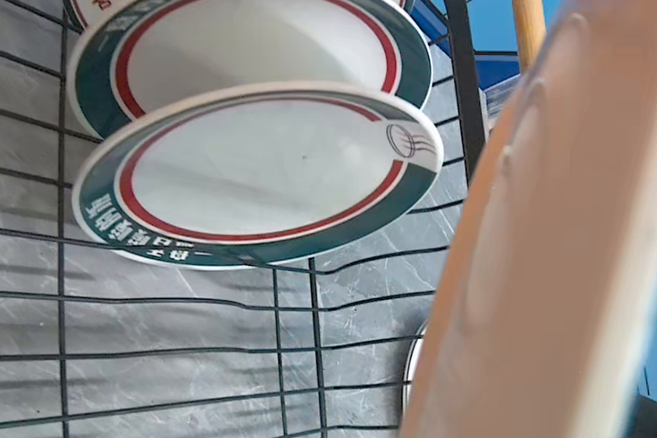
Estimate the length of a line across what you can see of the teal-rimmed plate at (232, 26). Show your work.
Actual size ~ 15.0 cm
Opposite edges: (70, 60), (417, 27)
Size in the image = sqrt((417 - 70)**2 + (60 - 27)**2) = 349 px
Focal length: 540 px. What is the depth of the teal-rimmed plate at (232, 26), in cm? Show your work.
Depth = focal length * actual size / size in the image = 540 * 15.0 / 349 = 23.2 cm
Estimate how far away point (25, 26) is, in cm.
28.0
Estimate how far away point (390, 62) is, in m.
0.279
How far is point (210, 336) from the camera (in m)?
0.340
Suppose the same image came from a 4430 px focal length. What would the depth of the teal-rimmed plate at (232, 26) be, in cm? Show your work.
Depth = focal length * actual size / size in the image = 4430 * 15.0 / 349 = 190.4 cm
